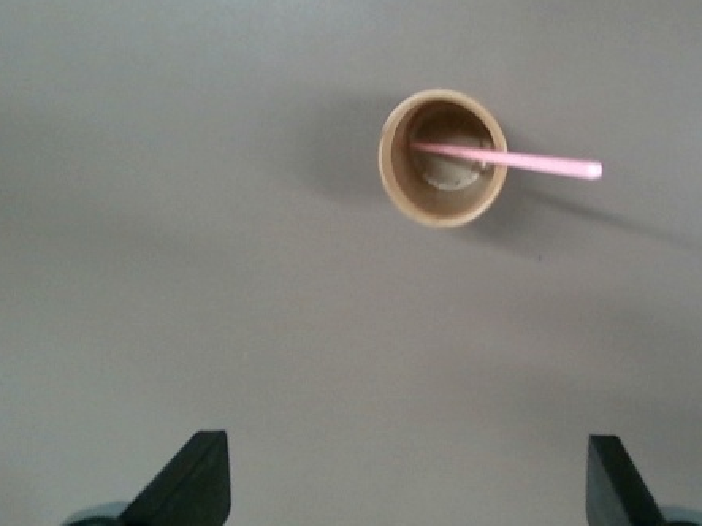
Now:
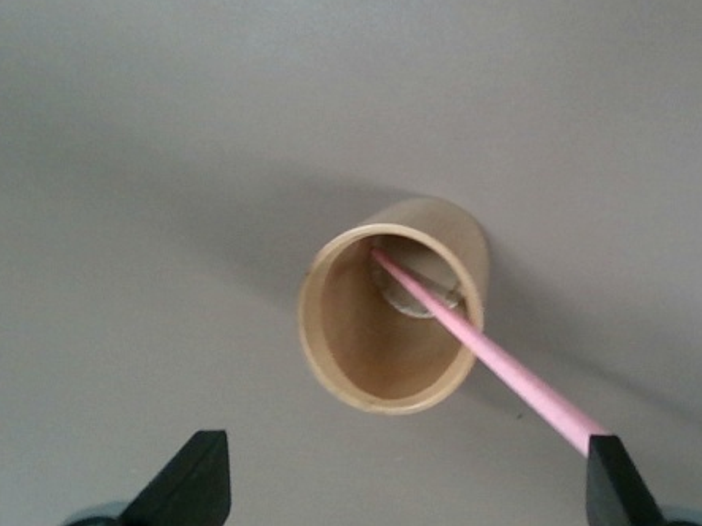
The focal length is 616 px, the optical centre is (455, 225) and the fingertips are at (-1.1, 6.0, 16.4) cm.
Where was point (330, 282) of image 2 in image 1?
[394, 147]
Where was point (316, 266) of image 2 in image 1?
[387, 129]
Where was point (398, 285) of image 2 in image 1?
[436, 159]
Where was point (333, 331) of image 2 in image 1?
[401, 183]
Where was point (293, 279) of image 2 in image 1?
[351, 179]
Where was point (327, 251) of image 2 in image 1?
[392, 118]
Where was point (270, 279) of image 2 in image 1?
[335, 184]
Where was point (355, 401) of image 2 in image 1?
[427, 220]
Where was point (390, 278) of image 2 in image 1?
[428, 156]
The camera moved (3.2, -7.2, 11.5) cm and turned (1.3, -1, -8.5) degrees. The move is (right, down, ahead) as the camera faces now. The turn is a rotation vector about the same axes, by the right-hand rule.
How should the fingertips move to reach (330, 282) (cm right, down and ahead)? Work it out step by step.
Same point in image 1: (394, 147)
Lens distortion: small
Corrected for the turn = (394, 147) rotated by (-1.3, 1, 8.5) degrees = (416, 154)
Disparity in y = 154 - 282 = -128 px
Pixels from centre = 154 - 225 = -71 px
Depth = (focal length * move down - pixels from centre * move ahead) / disparity = (616 * (-7.2) - (-71) * 11.5) / (-128) = (-4435.2 - (-816.5)) / (-128) = -3618.7 / (-128) = 28.3 cm
Right of the camera = (x - centre x) * depth / focal length = (330 - 455) * 28.3 / 616 = -5.7 cm
Down from the camera = (y - centre y) * depth / focal length = (282 - 225) * 28.3 / 616 = 2.6 cm
Offset = (right, down, depth) - fingertips = (-5.7, 2.6, 28.3) - (-1.1, 6.0, 16.4) = (-4.6, -3.4, 11.9) cm
Would closing now pinch that exact spot? no
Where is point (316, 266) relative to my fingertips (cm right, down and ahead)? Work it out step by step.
Same point in image 1: (387, 129)
Lens distortion: small
Corrected for the turn = (387, 129) rotated by (-1.3, 1, 8.5) degrees = (412, 135)
Disparity in y = 135 - 266 = -131 px
Pixels from centre = 135 - 225 = -90 px
Depth = (focal length * move down - pixels from centre * move ahead) / disparity = (616 * (-7.2) - (-90) * 11.5) / (-131) = (-4435.2 - (-1035)) / (-131) = -3400.2 / (-131) = 26.0 cm
Right of the camera = (x - centre x) * depth / focal length = (316 - 455) * 26.0 / 616 = -5.9 cm
Down from the camera = (y - centre y) * depth / focal length = (266 - 225) * 26.0 / 616 = 1.7 cm
Offset = (right, down, depth) - fingertips = (-5.9, 1.7, 26.0) - (-1.1, 6.0, 16.4) = (-4.8, -4.3, 9.6) cm
Would closing now pinch that exact spot? no
